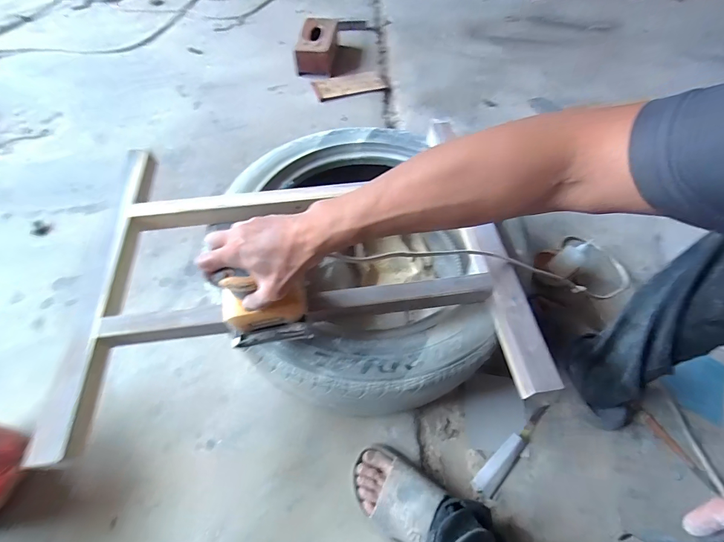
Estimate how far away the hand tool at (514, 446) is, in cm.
61.9
